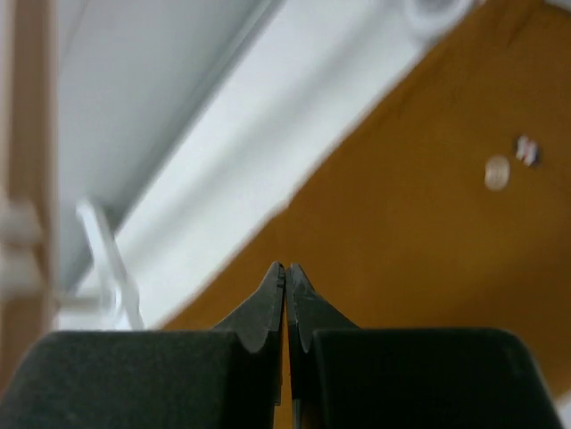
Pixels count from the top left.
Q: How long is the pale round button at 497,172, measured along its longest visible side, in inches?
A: 1.0in
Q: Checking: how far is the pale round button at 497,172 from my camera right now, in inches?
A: 10.1in
